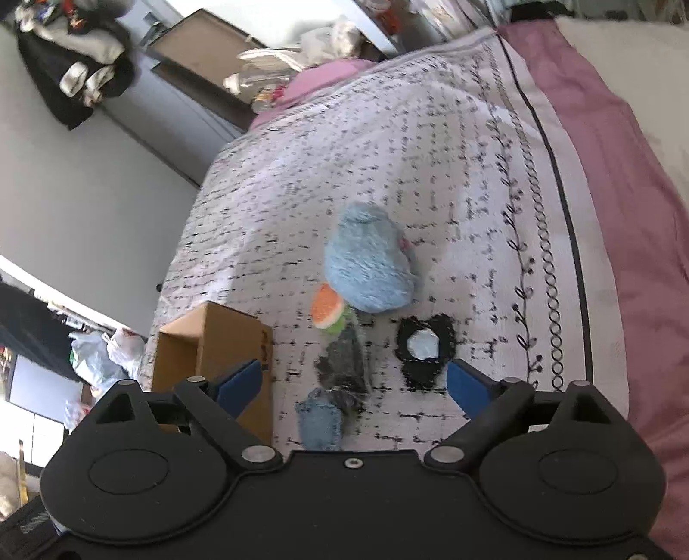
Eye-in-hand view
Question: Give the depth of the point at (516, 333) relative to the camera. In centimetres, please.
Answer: 24.4 centimeters

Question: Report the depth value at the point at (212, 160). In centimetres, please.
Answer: 151.9 centimeters

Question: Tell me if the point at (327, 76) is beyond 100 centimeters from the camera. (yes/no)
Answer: no

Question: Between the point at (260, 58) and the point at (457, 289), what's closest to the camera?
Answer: the point at (457, 289)

